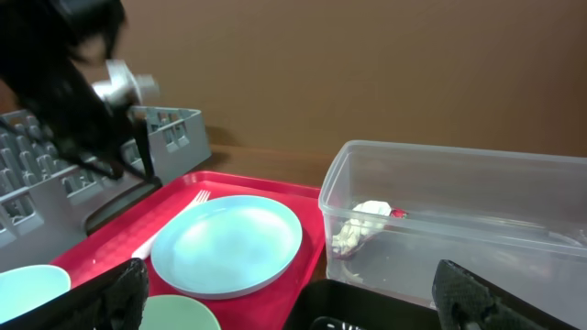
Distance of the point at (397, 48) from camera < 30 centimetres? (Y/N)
N
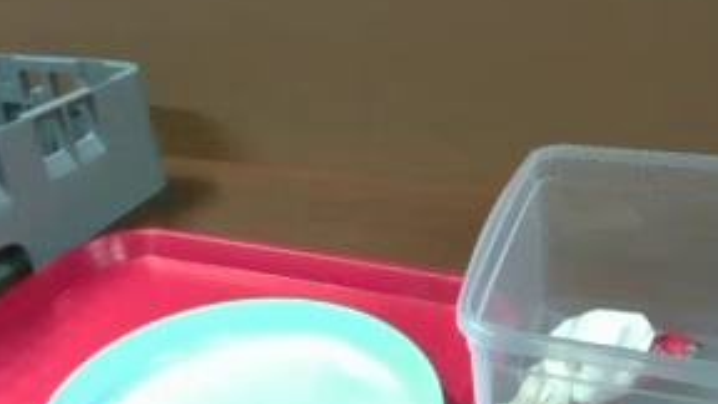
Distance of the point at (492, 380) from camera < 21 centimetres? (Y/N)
N
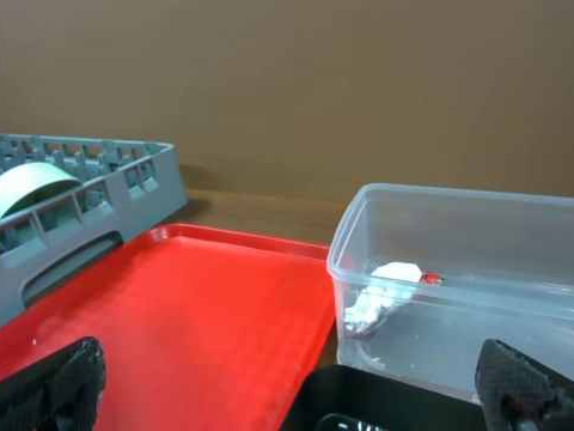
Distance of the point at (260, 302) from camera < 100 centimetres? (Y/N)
Y
